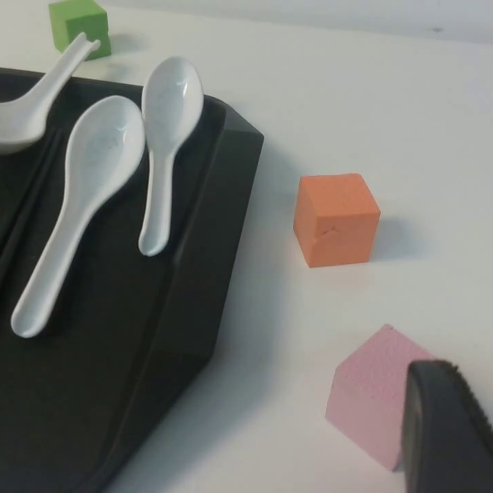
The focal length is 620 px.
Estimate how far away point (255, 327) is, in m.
0.304
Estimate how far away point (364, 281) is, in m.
0.327
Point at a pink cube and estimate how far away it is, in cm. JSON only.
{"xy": [375, 398], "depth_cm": 23.2}
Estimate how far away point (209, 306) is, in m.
0.282
